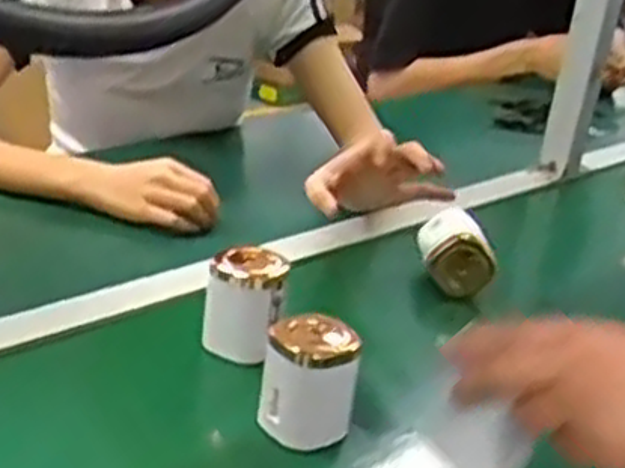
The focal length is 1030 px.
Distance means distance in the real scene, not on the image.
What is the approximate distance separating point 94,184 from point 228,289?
0.27m

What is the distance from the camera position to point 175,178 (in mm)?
943

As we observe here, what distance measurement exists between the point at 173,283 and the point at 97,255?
249 millimetres

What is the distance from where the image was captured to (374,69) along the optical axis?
1809mm

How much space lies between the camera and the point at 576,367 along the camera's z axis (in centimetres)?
51.4

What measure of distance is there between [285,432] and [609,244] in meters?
0.61

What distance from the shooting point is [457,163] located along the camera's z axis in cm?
148.9

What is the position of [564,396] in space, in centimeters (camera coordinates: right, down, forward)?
(12.5, 8.2, 51.7)

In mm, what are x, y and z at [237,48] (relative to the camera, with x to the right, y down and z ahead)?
(-86, -209, 1173)

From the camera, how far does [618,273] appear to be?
114.3 centimetres

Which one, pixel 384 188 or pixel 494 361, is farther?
pixel 384 188

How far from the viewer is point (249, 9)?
3.797 feet

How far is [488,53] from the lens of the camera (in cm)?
169.8

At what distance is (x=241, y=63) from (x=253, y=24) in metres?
0.04

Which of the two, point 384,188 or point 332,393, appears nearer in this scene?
point 332,393

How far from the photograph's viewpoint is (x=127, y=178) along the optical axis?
3.131 feet

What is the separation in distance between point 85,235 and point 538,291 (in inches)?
21.73

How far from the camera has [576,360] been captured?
51.3cm

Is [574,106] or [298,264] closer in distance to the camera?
[298,264]

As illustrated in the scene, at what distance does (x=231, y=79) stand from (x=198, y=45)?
0.06 m

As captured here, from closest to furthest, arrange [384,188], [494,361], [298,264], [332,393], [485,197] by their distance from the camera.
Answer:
[494,361], [332,393], [384,188], [298,264], [485,197]

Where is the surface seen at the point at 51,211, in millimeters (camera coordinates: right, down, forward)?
(-248, -22, 969)

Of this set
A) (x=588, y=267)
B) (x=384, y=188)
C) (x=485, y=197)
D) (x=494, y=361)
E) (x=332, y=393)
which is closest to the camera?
(x=494, y=361)
